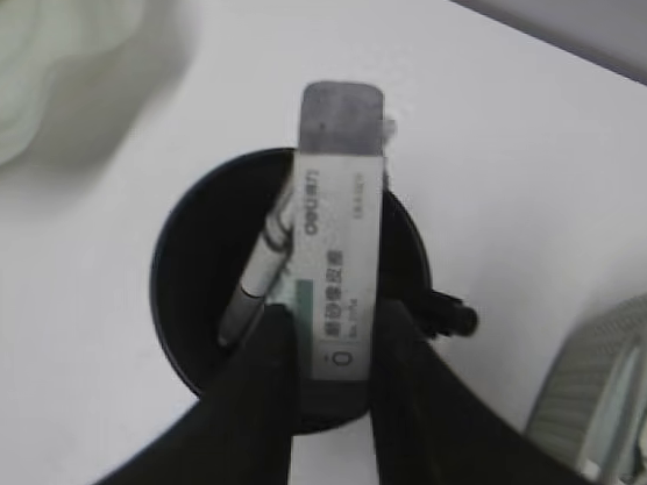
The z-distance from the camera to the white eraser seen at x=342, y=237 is ten centimetres.
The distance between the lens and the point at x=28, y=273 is twenty-five centimetres.
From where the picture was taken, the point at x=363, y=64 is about twenty-eight centimetres away.
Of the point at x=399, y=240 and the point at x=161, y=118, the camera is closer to the point at x=399, y=240.
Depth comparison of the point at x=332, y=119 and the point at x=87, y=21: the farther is the point at x=87, y=21.
